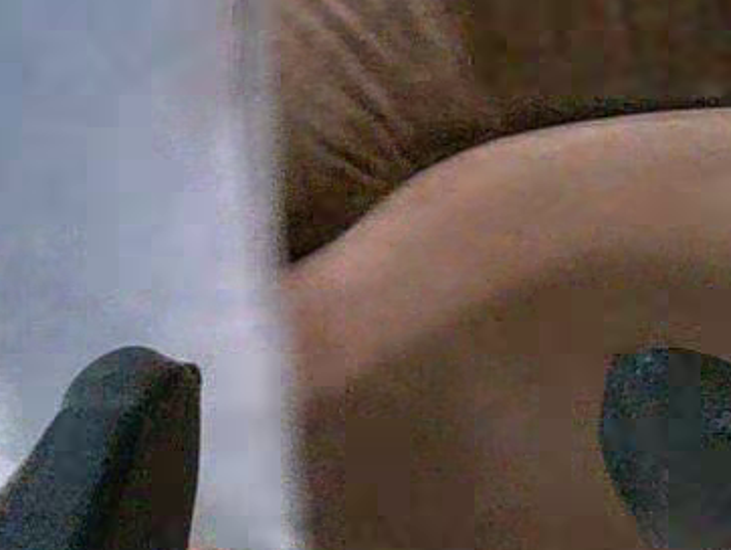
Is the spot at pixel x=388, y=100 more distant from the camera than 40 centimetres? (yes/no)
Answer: Yes
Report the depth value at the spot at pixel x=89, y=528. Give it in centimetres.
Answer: Approximately 6.3 centimetres
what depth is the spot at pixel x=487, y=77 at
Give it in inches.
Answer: Approximately 29.3 inches
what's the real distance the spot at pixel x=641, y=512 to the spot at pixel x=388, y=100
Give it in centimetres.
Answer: Approximately 67.3 centimetres
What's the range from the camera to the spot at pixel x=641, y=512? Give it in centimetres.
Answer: Approximately 9.6 centimetres
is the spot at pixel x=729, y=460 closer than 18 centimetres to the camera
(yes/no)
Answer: Yes
